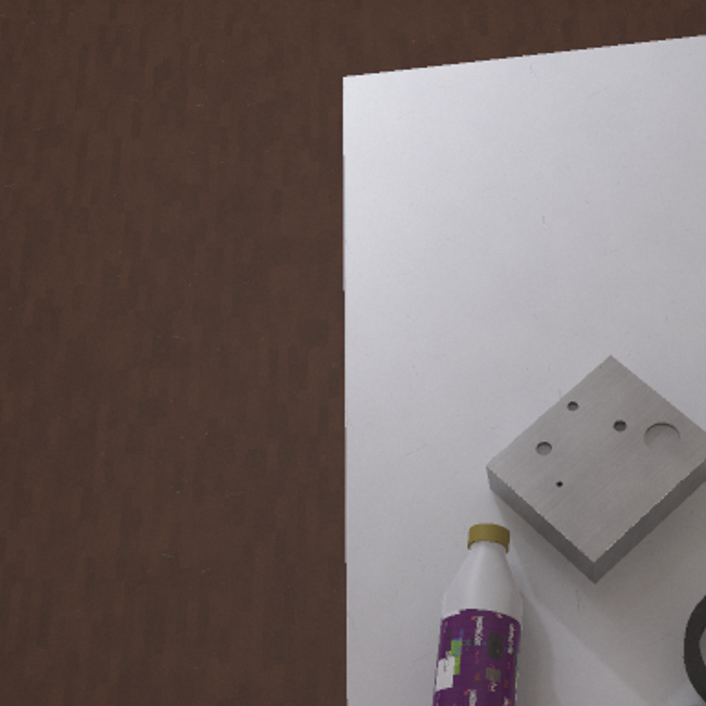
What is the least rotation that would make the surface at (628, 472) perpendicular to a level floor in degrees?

90 deg

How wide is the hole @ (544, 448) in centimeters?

1.1 cm

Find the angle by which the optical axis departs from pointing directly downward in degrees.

33 deg

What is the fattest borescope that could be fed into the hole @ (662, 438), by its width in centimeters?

2.6 cm

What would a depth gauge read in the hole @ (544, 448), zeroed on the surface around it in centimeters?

0.4 cm

